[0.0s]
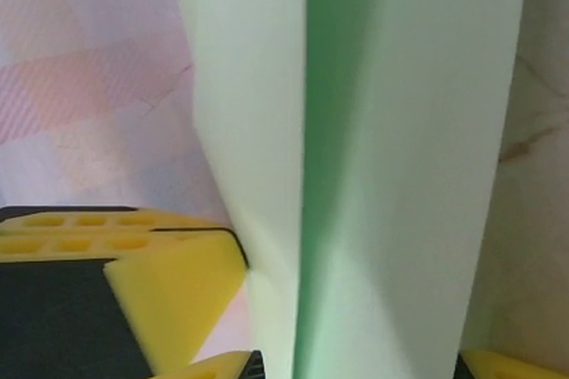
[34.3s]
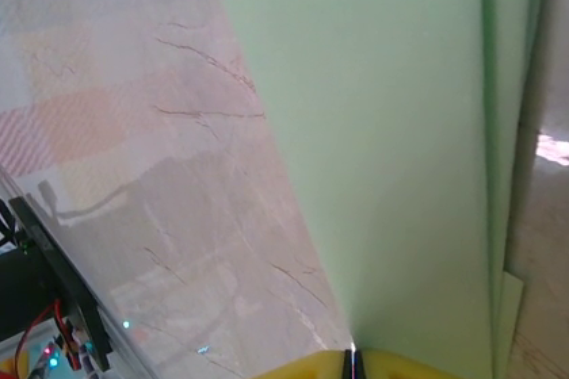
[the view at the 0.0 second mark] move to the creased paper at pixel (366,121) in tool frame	right 2 mm, then up 41 mm, then forward 16 mm
